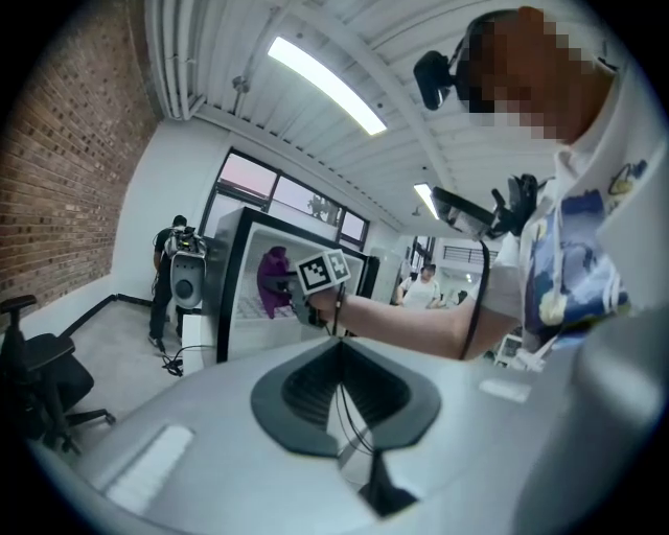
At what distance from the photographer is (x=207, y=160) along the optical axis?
58.89 inches

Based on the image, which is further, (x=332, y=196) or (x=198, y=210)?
(x=332, y=196)

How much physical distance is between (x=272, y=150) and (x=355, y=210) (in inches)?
81.87

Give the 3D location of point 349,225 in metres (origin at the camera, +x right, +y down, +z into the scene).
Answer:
(0.337, -0.840, 3.478)

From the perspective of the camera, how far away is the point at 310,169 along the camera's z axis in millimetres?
2286

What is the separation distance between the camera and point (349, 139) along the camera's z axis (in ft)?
5.513

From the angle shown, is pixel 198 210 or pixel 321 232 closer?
pixel 198 210

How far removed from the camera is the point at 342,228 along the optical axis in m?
3.343

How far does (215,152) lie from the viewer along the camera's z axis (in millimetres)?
1527

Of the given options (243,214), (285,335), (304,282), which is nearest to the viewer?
(243,214)

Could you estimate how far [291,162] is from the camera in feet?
6.929

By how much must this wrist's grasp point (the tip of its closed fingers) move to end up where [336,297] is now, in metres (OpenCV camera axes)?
(-0.005, 0.017, 0.205)

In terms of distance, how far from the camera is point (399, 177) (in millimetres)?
2172

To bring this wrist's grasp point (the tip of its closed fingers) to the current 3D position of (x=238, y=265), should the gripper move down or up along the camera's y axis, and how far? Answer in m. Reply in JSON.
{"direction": "up", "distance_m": 0.048}

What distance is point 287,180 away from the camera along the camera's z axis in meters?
2.451

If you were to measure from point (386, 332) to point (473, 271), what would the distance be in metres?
5.384

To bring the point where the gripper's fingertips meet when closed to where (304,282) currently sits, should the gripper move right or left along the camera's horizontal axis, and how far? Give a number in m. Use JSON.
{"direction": "left", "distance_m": 0.066}

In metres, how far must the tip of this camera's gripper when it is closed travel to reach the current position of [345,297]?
0.208

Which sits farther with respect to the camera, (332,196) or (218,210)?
(332,196)

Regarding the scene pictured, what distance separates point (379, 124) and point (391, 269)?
3000 mm

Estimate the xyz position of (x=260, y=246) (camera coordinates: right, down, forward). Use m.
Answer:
(-0.208, -0.047, 0.421)

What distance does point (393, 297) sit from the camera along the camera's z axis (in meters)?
3.897

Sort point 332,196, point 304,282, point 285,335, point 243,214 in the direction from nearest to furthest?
point 243,214
point 304,282
point 285,335
point 332,196

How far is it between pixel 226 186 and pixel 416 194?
306.7 cm

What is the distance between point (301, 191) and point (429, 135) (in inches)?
83.54

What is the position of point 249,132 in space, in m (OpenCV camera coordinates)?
(-1.142, -1.749, 1.603)

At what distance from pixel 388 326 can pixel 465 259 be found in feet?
17.894
